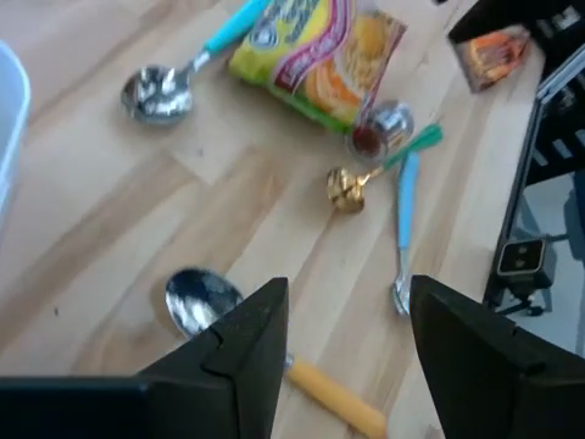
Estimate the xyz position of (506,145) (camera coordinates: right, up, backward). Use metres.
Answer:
(0.270, 0.093, -0.481)

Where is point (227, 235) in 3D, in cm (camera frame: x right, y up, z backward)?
(-4.3, -1.1, -26.8)

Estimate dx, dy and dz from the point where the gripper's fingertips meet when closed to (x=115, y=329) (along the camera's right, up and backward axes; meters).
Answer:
(-0.114, -0.041, -0.113)

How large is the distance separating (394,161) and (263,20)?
6.51 inches

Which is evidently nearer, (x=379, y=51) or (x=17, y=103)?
(x=17, y=103)

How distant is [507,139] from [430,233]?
21.7cm

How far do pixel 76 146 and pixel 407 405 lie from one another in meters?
0.296

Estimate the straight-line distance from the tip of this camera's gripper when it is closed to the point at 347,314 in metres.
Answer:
0.200

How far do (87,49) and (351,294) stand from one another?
246 mm

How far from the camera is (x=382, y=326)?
313 mm

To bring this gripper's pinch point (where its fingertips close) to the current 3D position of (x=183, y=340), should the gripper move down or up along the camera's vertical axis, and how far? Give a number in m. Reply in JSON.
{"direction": "down", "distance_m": 0.052}

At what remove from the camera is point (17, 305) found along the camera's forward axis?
204 mm

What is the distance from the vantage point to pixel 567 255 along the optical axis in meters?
1.876

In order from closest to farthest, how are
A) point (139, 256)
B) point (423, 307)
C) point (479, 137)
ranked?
point (423, 307)
point (139, 256)
point (479, 137)

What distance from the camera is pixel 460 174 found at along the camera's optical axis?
16.39 inches

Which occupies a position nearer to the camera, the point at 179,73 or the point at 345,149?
the point at 179,73

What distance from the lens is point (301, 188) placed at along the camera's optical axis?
0.308 metres

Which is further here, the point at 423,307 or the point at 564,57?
the point at 564,57

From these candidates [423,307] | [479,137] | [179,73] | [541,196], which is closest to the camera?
[423,307]

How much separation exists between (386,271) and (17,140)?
26.5cm

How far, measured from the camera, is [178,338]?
23.6cm

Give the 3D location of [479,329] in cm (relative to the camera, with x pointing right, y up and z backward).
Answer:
(3.5, -2.0, -7.1)

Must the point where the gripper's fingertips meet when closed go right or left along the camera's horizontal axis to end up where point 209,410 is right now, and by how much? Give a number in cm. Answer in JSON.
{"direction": "left", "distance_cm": 2.7}

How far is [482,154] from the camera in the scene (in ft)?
1.469

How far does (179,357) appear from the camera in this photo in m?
0.065

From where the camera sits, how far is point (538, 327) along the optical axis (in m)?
1.778

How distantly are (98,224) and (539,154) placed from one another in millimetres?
776
